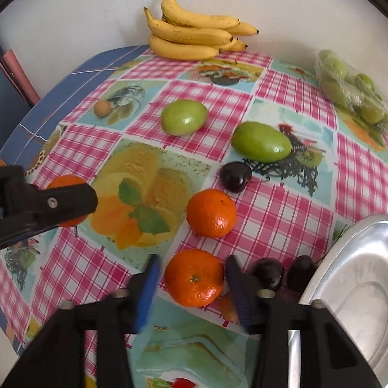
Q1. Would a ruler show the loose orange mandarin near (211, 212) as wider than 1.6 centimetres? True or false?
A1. True

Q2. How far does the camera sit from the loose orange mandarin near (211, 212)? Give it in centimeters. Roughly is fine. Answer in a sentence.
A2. Its depth is about 12 centimetres.

